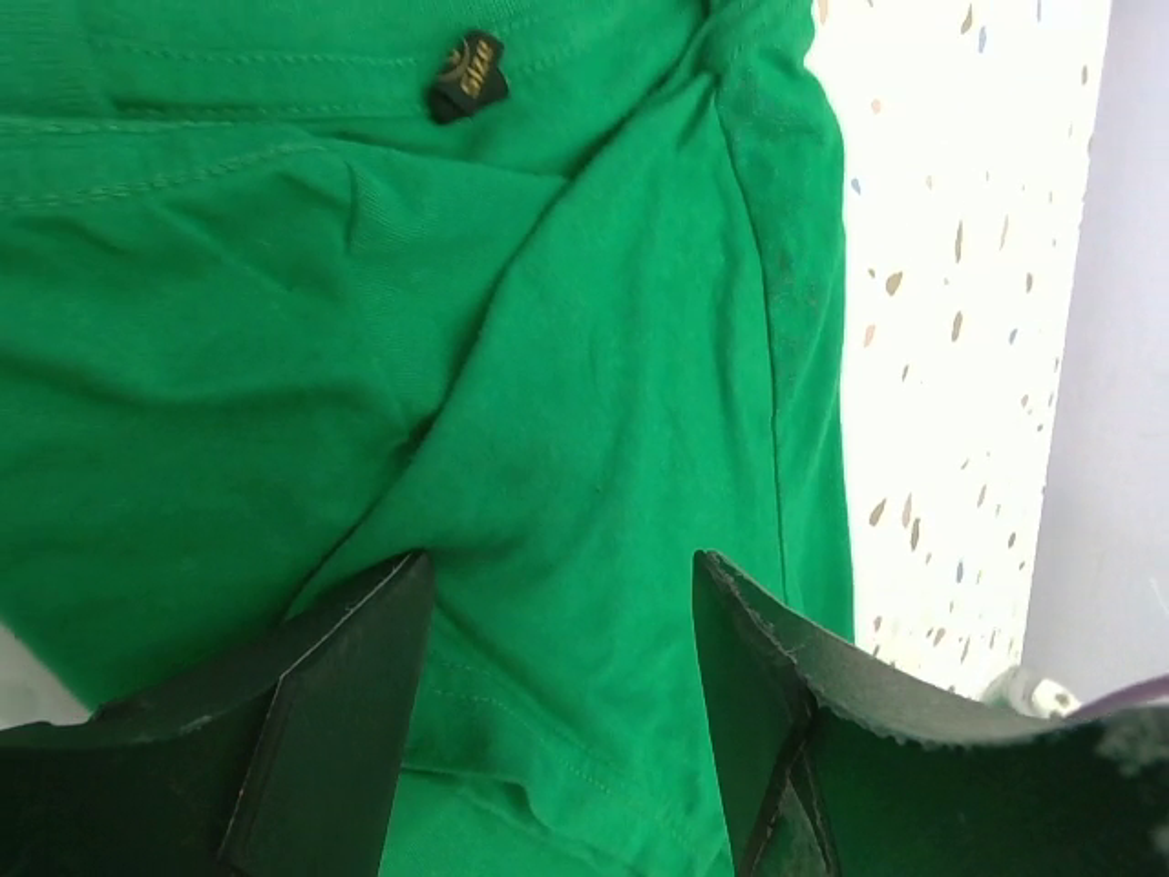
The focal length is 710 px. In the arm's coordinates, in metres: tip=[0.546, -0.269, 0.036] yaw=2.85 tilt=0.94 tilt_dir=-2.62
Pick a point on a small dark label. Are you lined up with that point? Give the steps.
Small dark label: at (468, 83)
Going straight down, the gripper lands at: (526, 549)
Gap right in the image ≈ -0.010 m
Gap up in the image ≈ 0.092 m
Image right, in the arm's axes = (cos(yaw), sin(yaw)) = (cos(2.85), sin(2.85)) = (-0.958, 0.287)
Image up, in the arm's axes = (-sin(yaw), cos(yaw)) = (-0.287, -0.958)
Move = gap right * image right + gap up * image up = -0.010 * (-0.958, 0.287) + 0.092 * (-0.287, -0.958) = (-0.017, -0.091) m
New position = tip + move = (0.546, -0.269) + (-0.017, -0.091) = (0.529, -0.360) m
Length of the move = sqrt((-0.017)^2 + (-0.091)^2) = 0.093 m
Lined up (within 0.02 m)? 0.093 >= 0.02, so no
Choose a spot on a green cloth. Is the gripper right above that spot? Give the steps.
Green cloth: at (322, 333)
Going straight down, the gripper lands at: (526, 549)
Gap right in the image ≈ -0.040 m
Gap up in the image ≈ 0.047 m
Image right, in the arm's axes = (cos(yaw), sin(yaw)) = (cos(2.85), sin(2.85)) = (-0.958, 0.287)
Image up, in the arm's axes = (-sin(yaw), cos(yaw)) = (-0.287, -0.958)
Move = gap right * image right + gap up * image up = -0.040 * (-0.958, 0.287) + 0.047 * (-0.287, -0.958) = (0.025, -0.057) m
New position = tip + move = (0.546, -0.269) + (0.025, -0.057) = (0.571, -0.326) m
Length of the move = sqrt(0.025^2 + (-0.057)^2) = 0.062 m
Lined up (within 0.02 m)? 0.062 >= 0.02, so no
